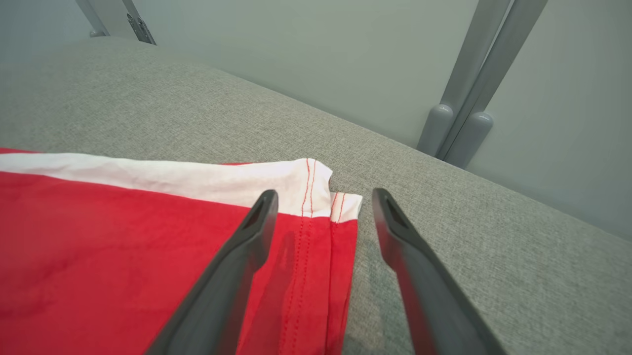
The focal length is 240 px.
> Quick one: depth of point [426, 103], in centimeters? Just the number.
42.4
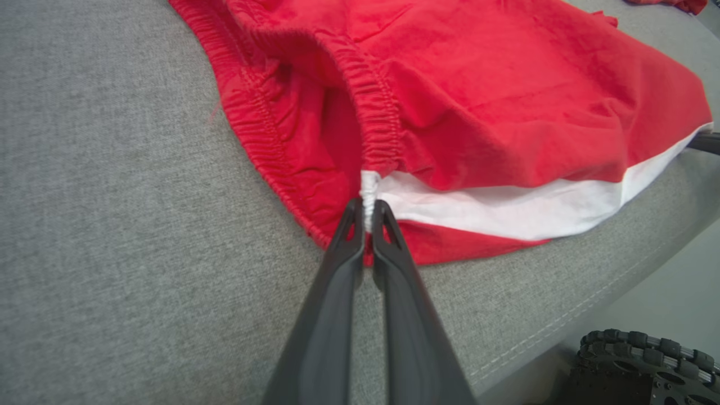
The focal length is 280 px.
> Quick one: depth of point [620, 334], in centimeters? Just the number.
35.3
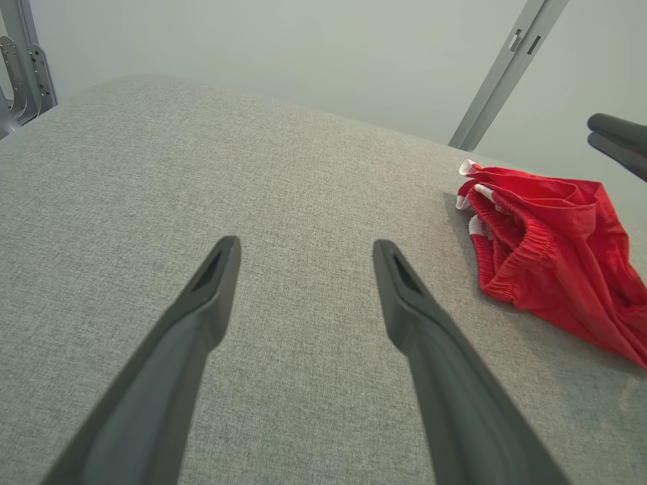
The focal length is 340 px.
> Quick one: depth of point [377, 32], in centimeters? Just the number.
65.9
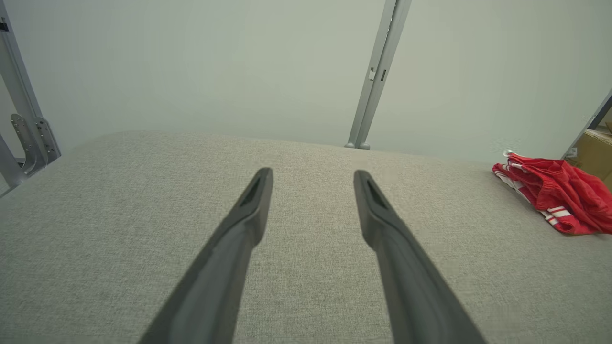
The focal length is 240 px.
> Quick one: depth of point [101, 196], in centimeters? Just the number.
27.7
